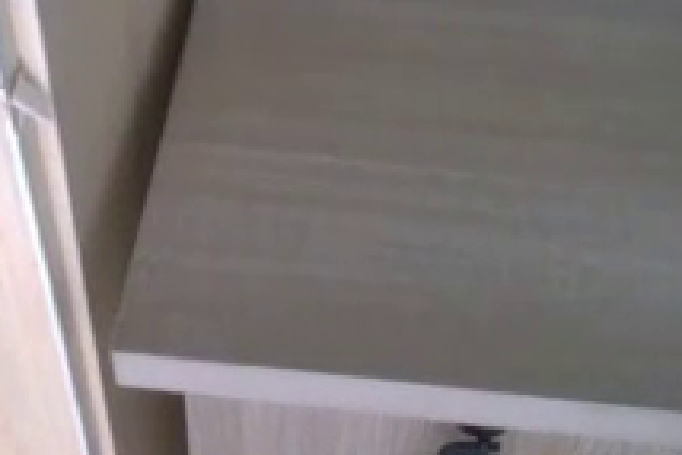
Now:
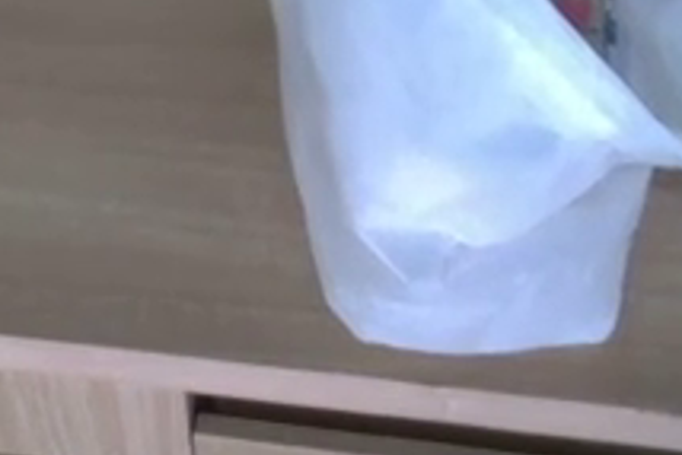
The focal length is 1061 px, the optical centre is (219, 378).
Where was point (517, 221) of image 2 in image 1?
out of view
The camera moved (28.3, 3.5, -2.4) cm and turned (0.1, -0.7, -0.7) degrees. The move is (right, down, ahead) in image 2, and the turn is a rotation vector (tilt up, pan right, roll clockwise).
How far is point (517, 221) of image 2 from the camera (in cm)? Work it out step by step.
In image 1: out of view, so can't triangulate
Estimated depth ≈ 37.7 cm
